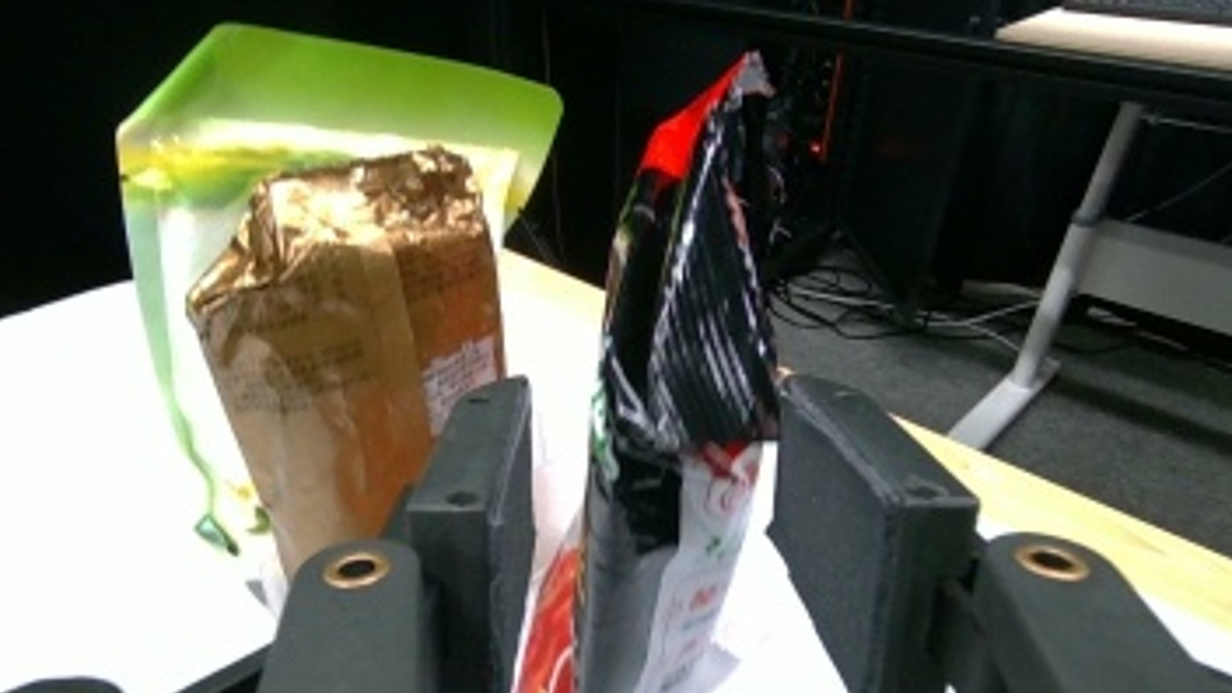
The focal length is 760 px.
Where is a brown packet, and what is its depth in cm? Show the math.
Location: (341, 306)
Edge pixels: (223, 398), (498, 294)
Size in pixels = sqrt((498 - 223)**2 + (398 - 294)**2) = 294 px
Real size ~ 8.4 cm
Depth = focal length * real size / size in pixels = 760 * 8.4 / 294 = 21.7 cm
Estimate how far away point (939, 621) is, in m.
0.073
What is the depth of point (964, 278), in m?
1.978
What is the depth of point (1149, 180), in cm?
151.1
